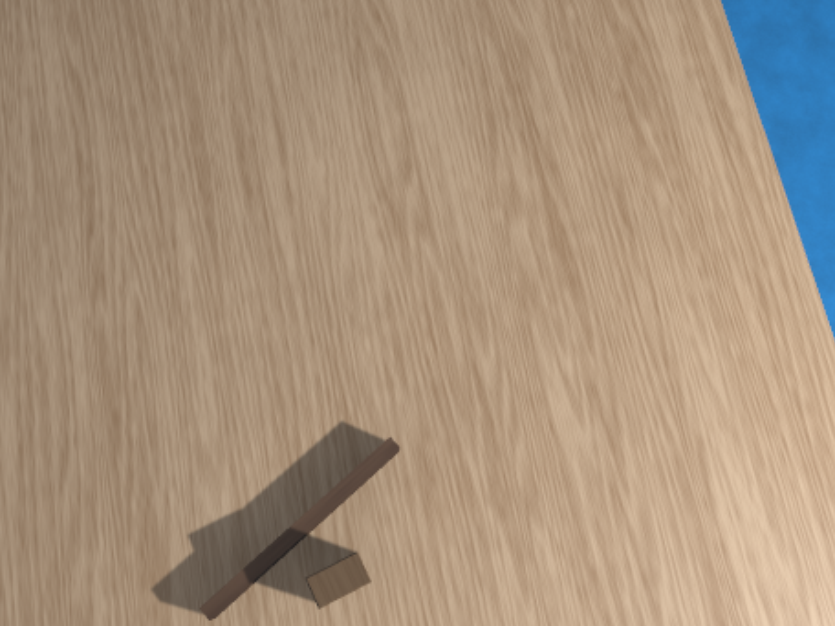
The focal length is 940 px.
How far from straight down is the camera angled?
15 deg
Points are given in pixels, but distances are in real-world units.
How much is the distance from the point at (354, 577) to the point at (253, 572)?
6.0 centimetres
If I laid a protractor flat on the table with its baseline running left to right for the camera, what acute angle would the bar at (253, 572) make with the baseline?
42 deg
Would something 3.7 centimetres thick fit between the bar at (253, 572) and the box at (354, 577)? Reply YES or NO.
NO
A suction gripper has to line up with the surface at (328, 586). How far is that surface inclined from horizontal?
0 deg
